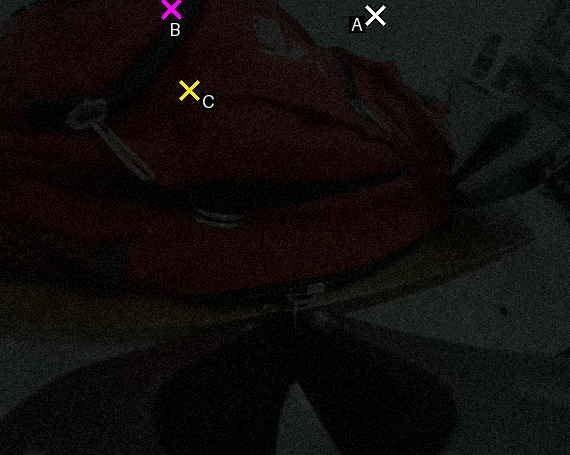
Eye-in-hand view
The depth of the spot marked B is 10.9 cm.
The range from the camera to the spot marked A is 75.3 cm.
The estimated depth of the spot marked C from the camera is 10.7 cm.
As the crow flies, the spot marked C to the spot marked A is 109.7 cm.
